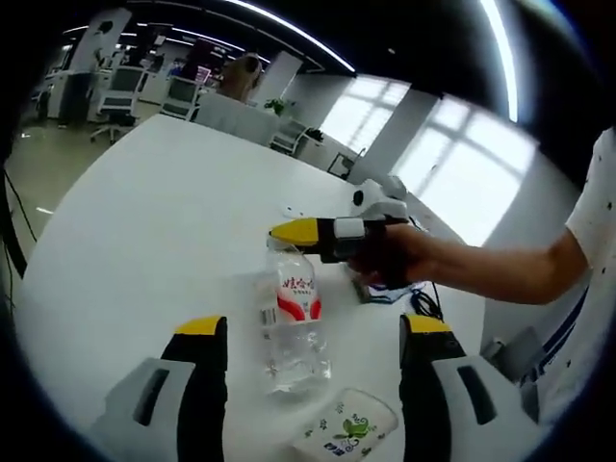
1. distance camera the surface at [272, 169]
68.1 cm
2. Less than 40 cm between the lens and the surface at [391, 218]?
yep
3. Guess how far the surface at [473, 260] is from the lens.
21.1 cm
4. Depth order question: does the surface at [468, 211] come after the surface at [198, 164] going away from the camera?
yep
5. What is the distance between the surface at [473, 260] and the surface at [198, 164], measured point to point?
58.3 cm
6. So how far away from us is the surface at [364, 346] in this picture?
25.5 cm
